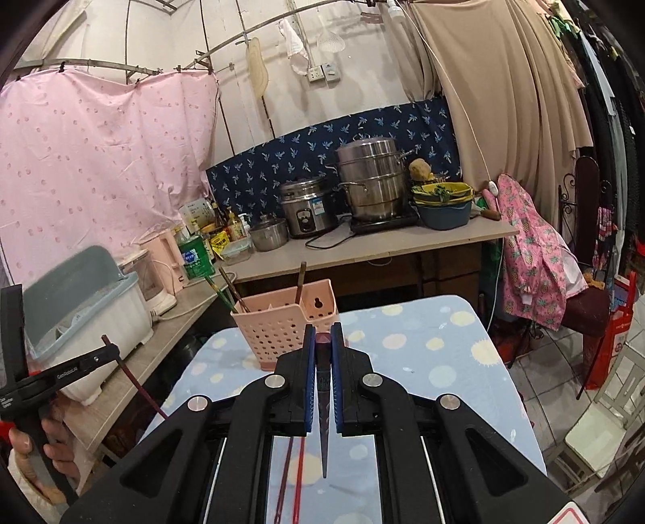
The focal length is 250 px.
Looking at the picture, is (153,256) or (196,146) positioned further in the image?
(196,146)

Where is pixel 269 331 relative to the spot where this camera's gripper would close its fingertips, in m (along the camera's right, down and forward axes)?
(-0.097, 0.070, 0.299)

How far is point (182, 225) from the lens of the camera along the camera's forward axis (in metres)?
1.20

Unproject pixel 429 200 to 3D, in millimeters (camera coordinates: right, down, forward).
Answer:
(367, -245, 797)

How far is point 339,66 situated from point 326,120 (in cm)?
35.8

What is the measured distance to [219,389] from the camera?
1.463ft

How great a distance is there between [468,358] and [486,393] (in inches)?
3.26

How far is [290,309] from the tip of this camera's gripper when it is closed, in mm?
282

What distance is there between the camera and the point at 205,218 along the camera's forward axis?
1.32 metres

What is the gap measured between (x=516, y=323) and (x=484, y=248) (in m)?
0.52

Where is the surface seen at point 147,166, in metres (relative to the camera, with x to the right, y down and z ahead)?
(-0.845, -0.499, 0.897)

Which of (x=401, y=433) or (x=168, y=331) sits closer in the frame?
(x=401, y=433)

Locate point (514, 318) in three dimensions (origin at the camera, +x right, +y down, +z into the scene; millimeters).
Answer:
(964, 238, 976)

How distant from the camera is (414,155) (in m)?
1.12

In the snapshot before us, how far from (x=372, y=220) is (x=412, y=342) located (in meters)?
0.64

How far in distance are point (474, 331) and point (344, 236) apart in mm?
724

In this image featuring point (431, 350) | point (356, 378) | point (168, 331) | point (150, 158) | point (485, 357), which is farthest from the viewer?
point (150, 158)

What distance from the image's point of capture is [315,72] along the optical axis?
1068mm

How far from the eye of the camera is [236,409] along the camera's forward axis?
0.06 m

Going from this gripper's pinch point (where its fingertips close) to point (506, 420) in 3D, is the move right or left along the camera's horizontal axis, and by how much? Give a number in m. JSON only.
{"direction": "right", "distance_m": 0.246}

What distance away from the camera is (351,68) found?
1.06 meters

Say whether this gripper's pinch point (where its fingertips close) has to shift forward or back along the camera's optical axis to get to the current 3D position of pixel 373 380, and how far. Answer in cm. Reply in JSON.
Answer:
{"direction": "back", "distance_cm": 5.5}

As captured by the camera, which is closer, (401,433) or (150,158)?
(401,433)

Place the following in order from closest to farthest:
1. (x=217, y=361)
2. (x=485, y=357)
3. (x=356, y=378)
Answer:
(x=356, y=378) < (x=485, y=357) < (x=217, y=361)

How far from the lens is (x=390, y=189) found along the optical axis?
0.92 meters

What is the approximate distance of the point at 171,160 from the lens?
3.421 ft

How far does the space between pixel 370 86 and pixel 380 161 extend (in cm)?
66.1
